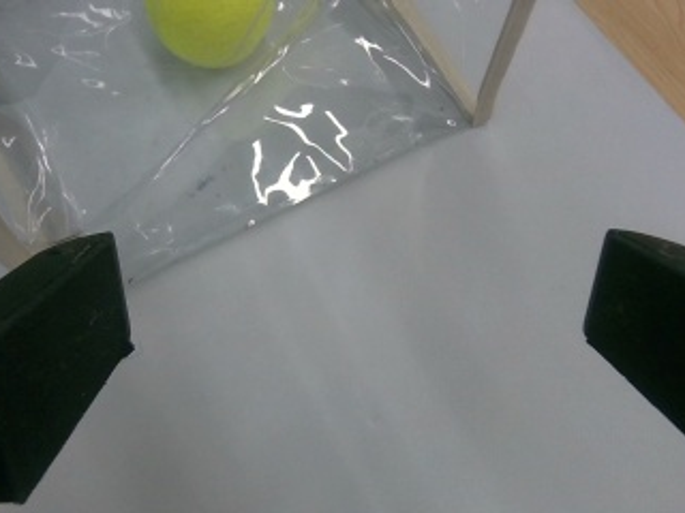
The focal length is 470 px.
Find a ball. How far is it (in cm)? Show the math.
Location: (210, 26)
Edge pixels: (157, 34), (264, 34)
Size in pixels = 264 - 157 = 107 px
Actual size ~ 5.7 cm
Distance = focal length * actual size / size in pixels = 470 * 5.7 / 107 = 25.0 cm
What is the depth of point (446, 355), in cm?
22.8
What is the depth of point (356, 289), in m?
0.235
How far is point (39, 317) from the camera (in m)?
0.063
